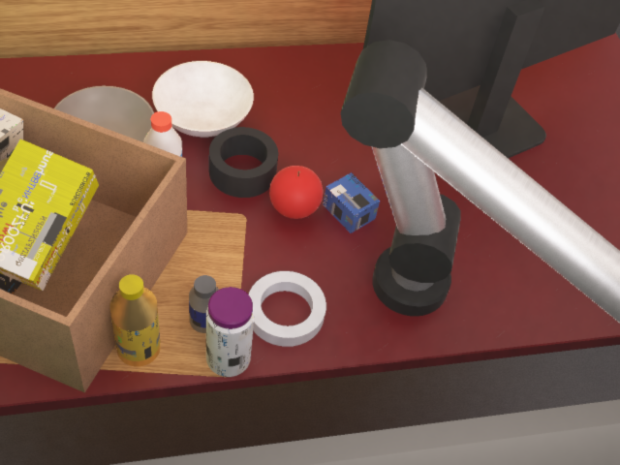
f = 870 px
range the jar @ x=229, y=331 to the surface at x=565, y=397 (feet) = 4.3
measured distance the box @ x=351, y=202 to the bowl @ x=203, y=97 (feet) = 1.2
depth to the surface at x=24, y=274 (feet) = 3.6
